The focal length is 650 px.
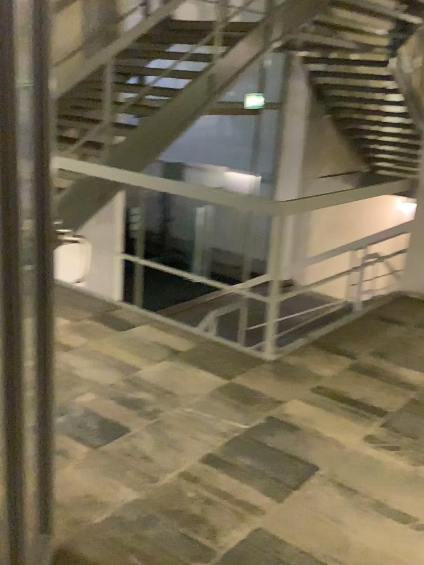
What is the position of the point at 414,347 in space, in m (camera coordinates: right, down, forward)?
(1.26, 0.40, 4.03)

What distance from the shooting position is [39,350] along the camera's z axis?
1608mm

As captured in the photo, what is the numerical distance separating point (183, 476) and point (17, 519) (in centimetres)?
119

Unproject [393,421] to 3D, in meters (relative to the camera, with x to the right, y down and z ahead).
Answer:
(0.86, 0.66, 3.09)

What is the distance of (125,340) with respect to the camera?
376cm

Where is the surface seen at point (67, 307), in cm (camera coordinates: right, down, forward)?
(-92, 16, 418)

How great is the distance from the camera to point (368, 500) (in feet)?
8.09

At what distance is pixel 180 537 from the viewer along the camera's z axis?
2210 mm

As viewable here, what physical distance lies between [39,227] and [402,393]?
8.08 ft

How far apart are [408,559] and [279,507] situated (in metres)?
0.48

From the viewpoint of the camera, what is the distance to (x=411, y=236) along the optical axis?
484 centimetres

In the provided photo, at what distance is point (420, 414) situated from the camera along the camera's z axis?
3161 millimetres

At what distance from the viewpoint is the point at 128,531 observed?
2.22m

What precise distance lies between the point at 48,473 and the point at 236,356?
193cm

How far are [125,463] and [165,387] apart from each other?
2.33ft

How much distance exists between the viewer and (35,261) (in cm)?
150

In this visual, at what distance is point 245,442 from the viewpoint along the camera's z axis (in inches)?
111
